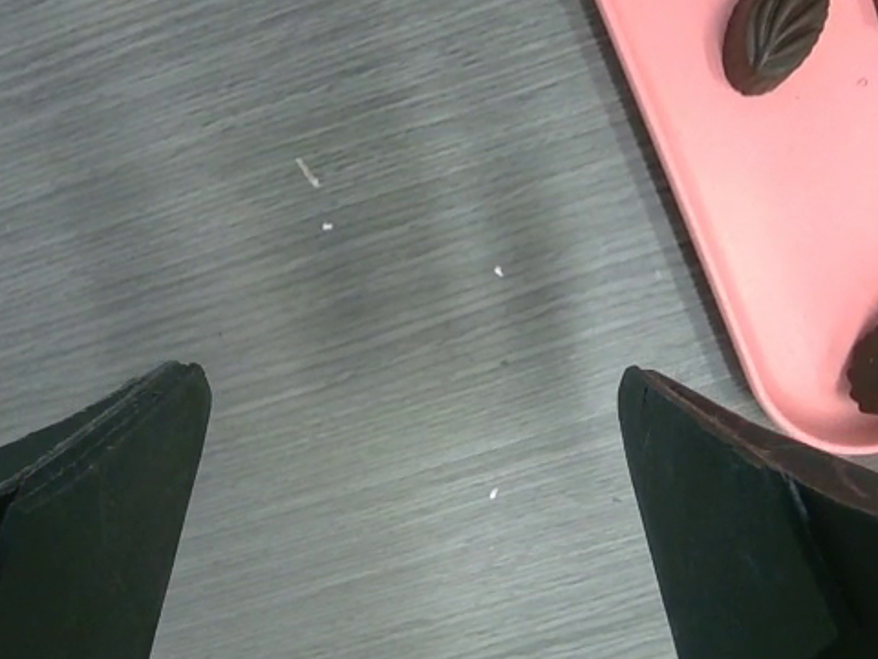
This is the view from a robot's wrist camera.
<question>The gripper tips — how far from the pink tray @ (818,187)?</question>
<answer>approx 14.8 centimetres</answer>
